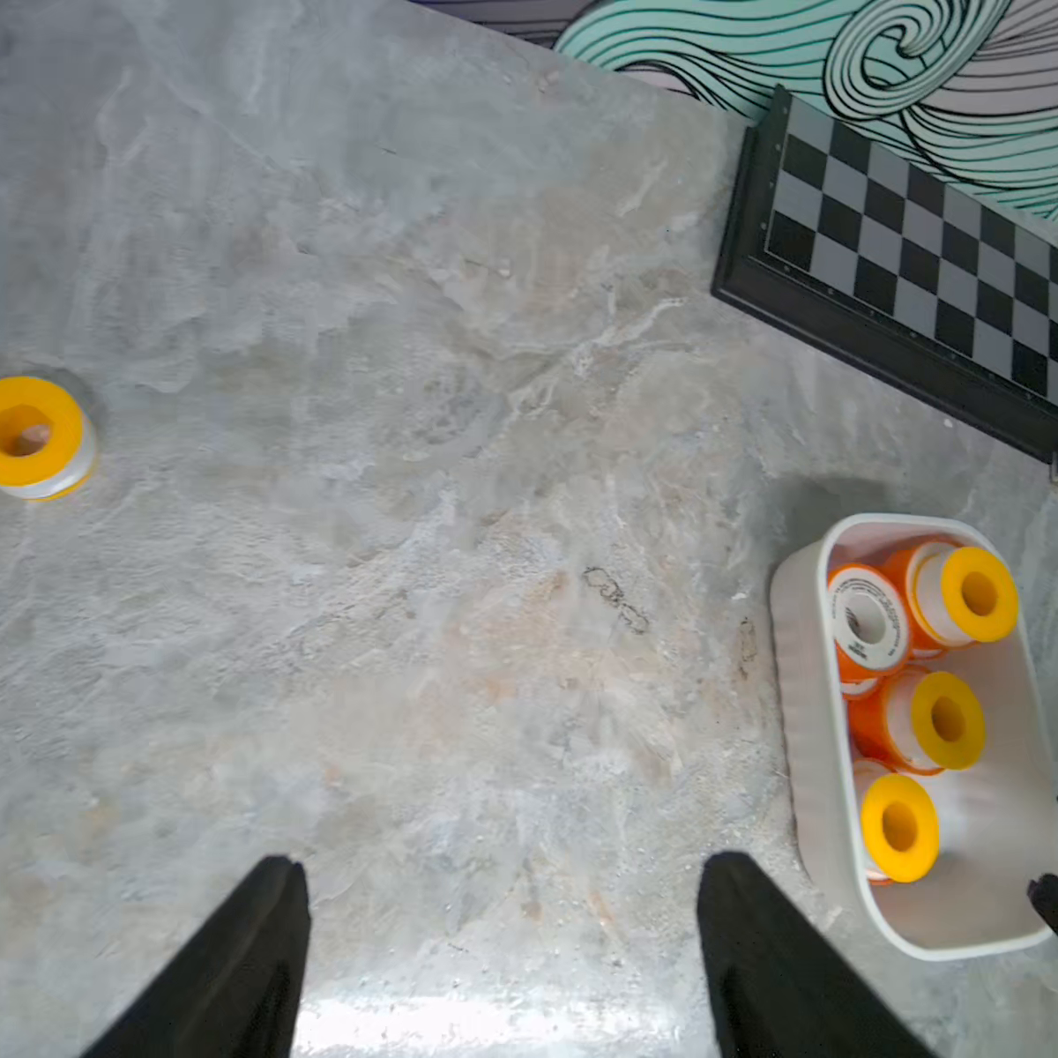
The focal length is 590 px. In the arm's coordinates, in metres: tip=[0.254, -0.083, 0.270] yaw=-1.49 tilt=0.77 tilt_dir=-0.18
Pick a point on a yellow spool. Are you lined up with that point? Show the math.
Yellow spool: pixel (25, 438)
Going straight down, the gripper lands at: (392, 752)
Offset right in the picture ≈ -0.216 m
Offset up in the picture ≈ 0.163 m
Picture right, in the arm's axes = (cos(yaw), sin(yaw)) = (cos(-1.49), sin(-1.49)) = (0.081, -0.997)
Picture up, in the arm's axes = (-sin(yaw), cos(yaw)) = (0.997, 0.081)
Move = offset right × picture right + offset up × picture up = -0.216 × (0.081, -0.997) + 0.163 × (0.997, 0.081) = (0.145, 0.229) m
Target = tip + move = (0.254, -0.083) + (0.145, 0.229) = (0.399, 0.146) m
Length of the move = √(0.145² + 0.229²) = 0.271 m
Lined up (within 0.02 m)? 0.271 ≥ 0.02, so no
